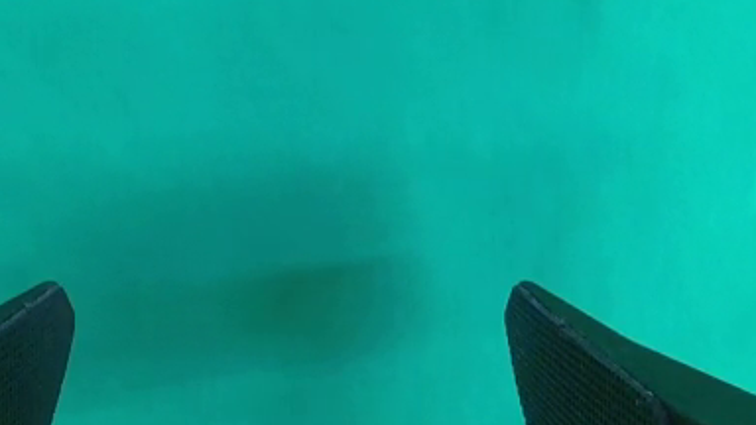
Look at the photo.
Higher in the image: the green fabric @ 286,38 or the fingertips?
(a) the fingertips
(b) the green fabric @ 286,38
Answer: b
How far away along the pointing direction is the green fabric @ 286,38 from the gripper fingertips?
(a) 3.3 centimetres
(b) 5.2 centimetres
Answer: b
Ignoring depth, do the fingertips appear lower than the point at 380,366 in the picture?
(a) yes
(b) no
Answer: b
